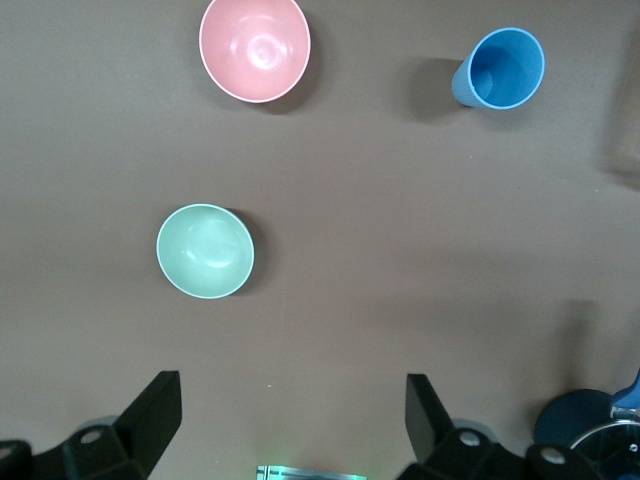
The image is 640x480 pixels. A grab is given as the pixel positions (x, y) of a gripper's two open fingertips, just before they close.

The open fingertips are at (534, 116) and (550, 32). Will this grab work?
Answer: No

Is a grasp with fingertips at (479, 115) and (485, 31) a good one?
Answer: Yes

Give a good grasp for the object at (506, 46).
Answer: [[483, 34], [508, 111]]

